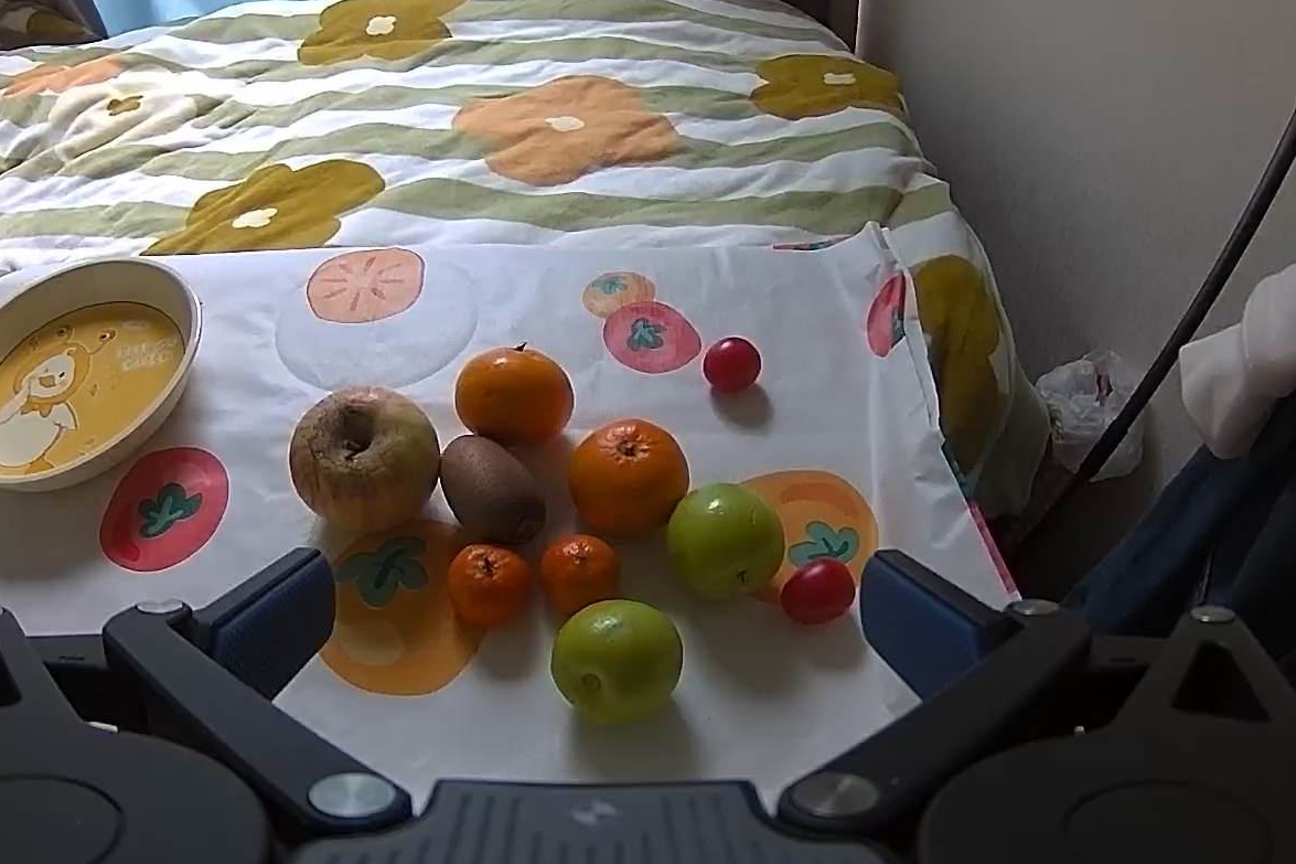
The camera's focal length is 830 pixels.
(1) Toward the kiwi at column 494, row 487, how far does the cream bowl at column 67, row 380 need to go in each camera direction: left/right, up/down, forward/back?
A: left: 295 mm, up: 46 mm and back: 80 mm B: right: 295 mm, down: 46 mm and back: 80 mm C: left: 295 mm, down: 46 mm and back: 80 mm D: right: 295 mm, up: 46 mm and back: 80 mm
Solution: B
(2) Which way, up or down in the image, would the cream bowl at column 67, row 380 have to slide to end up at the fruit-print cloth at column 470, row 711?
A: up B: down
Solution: B
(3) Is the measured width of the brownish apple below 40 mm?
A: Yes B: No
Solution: B
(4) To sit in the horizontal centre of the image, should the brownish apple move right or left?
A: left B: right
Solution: B
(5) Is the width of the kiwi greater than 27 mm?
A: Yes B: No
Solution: A
